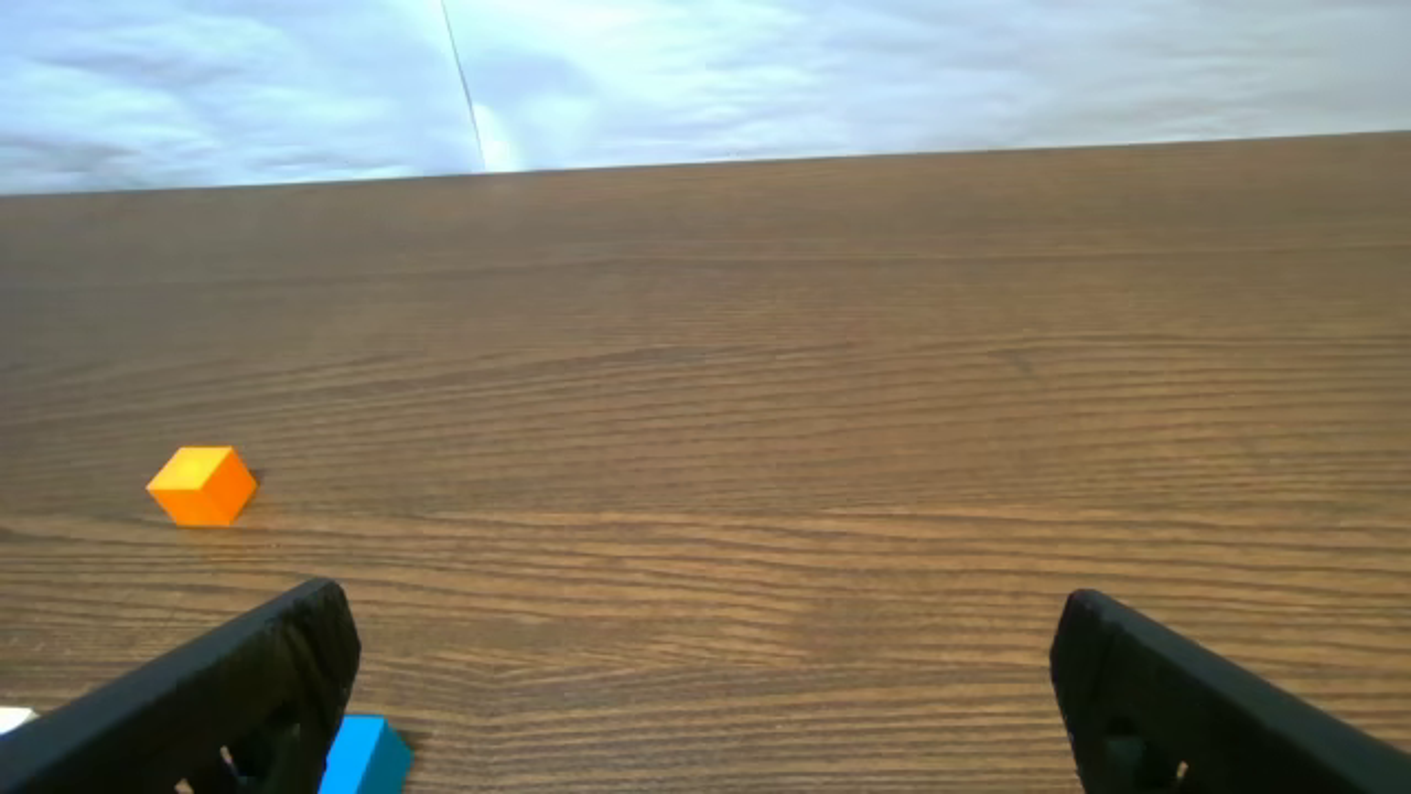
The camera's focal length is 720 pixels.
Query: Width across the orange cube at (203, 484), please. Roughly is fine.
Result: My estimate is 4 cm.
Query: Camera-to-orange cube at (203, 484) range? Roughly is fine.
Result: It's roughly 32 cm from the lens.
